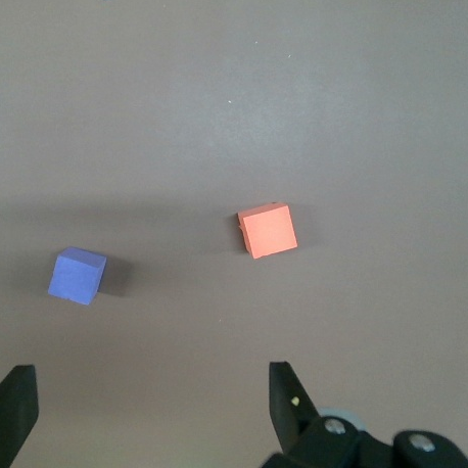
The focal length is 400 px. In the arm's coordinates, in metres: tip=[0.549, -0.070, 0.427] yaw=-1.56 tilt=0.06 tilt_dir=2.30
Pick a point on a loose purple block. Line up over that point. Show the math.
Loose purple block: pixel (77, 275)
Spot straight below the gripper: (183, 218)
Gap right in the image ≈ -0.147 m
Gap up in the image ≈ -0.069 m
Image right, in the arm's axes = (cos(yaw), sin(yaw)) = (cos(-1.56), sin(-1.56)) = (0.011, -1.000)
Image up, in the arm's axes = (-sin(yaw), cos(yaw)) = (1.000, 0.011)
Move = gap right * image right + gap up * image up = -0.147 * (0.011, -1.000) + (-0.069) * (1.000, 0.011) = (-0.071, 0.146) m
Goal = tip + move = (0.549, -0.070) + (-0.071, 0.146) = (0.478, 0.076) m
Length of the move = sqrt((-0.071)^2 + 0.146^2) = 0.162 m
Lined up before the move (within 0.02 m)? 0.162 >= 0.02, so no
